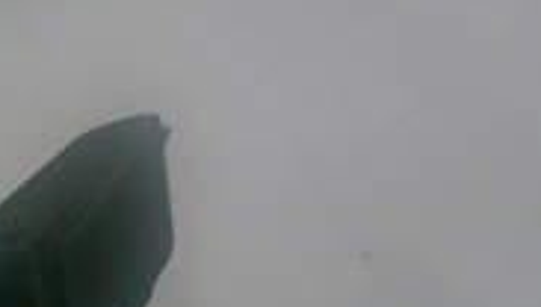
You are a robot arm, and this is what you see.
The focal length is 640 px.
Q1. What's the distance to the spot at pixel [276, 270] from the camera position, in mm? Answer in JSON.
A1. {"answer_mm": 199}

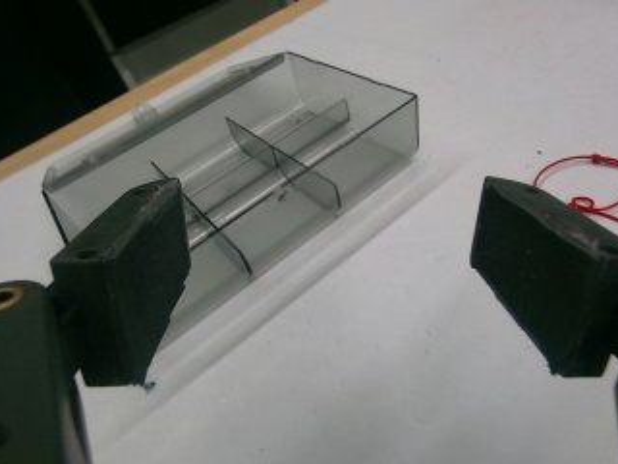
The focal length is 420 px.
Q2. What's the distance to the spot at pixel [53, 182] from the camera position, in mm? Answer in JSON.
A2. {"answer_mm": 248}

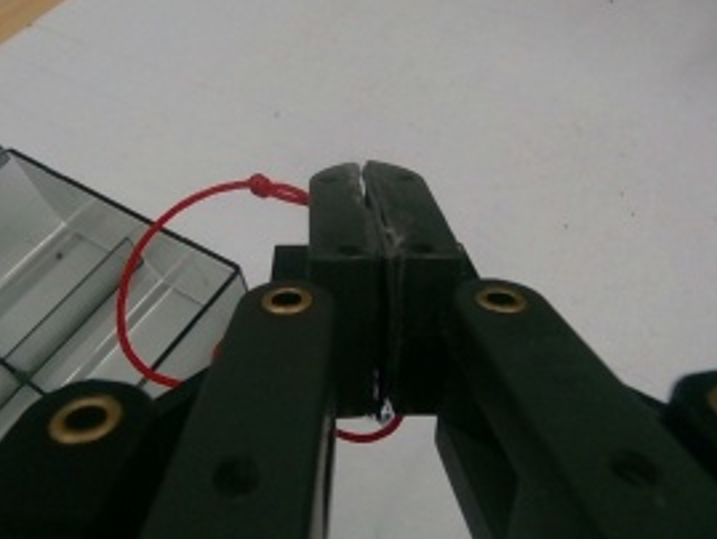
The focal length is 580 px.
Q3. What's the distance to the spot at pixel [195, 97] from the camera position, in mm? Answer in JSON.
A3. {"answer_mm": 298}

